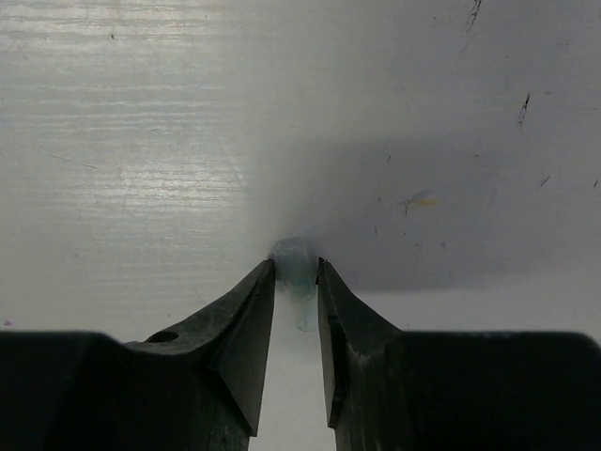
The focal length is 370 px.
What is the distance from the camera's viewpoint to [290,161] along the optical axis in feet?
0.433

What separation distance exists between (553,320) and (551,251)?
39 mm

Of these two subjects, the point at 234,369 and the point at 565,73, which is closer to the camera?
the point at 234,369

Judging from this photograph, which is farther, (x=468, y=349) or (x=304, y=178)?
(x=304, y=178)

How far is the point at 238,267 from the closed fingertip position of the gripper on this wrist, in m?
0.024

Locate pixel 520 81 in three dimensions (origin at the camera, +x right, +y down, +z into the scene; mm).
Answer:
(70, -47, 121)

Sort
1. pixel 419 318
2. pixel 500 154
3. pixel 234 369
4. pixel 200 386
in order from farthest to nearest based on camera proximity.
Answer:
pixel 419 318 → pixel 500 154 → pixel 234 369 → pixel 200 386

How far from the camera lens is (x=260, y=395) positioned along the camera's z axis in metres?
0.122

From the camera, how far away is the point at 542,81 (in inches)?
4.75

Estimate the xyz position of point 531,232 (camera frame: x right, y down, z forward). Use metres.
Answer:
(0.089, 0.004, 0.146)

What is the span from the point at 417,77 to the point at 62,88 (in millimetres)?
116

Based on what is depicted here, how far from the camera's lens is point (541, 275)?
0.156 meters

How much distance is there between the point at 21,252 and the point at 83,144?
58mm

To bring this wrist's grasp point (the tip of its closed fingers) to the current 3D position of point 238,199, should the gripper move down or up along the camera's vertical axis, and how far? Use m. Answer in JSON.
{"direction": "up", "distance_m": 0.027}

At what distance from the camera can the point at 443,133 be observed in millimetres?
128

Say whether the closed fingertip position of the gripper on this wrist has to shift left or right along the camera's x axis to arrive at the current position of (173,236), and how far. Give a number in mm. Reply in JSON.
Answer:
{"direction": "left", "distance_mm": 48}

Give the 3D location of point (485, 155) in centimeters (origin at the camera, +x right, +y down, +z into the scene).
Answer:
(6.4, -2.4, 13.2)

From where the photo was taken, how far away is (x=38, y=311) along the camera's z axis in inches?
6.33

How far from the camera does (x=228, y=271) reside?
0.152 meters

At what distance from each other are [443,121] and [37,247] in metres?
0.163

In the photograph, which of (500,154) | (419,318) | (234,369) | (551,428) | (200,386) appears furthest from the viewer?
(419,318)

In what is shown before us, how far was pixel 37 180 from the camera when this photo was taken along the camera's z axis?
13.4 cm

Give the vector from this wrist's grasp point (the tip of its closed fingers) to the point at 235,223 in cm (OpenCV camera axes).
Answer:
(-2.3, -1.9, -0.7)

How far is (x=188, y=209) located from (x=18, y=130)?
6.2cm

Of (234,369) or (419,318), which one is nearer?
(234,369)

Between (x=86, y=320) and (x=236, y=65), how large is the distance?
12.9 centimetres

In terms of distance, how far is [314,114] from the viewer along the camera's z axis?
12.5 cm
